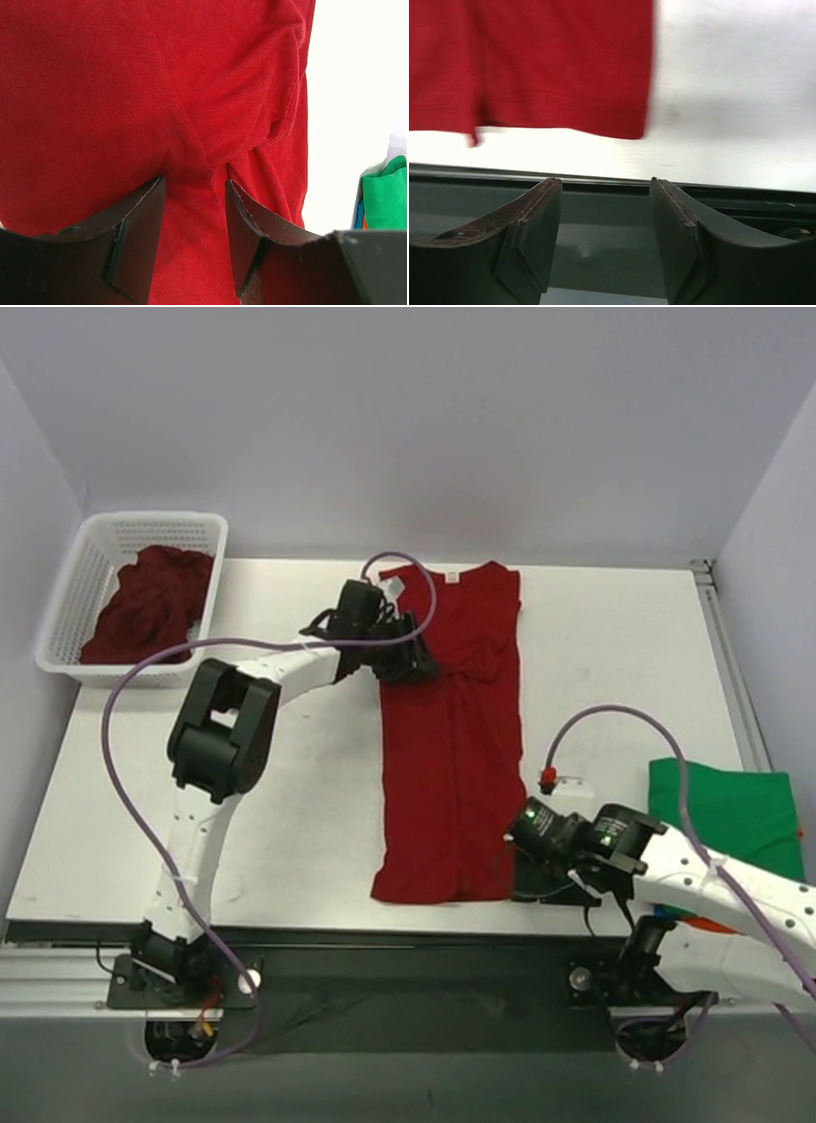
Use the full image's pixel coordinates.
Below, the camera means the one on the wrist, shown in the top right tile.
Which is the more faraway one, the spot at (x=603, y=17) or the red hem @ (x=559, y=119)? the red hem @ (x=559, y=119)
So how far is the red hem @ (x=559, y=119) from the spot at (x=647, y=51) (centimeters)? 8.0 cm
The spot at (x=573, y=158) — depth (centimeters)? 23.3 cm
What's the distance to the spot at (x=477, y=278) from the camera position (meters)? 0.056 m
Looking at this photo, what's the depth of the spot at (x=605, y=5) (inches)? 6.7 in
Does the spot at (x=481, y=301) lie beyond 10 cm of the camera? no
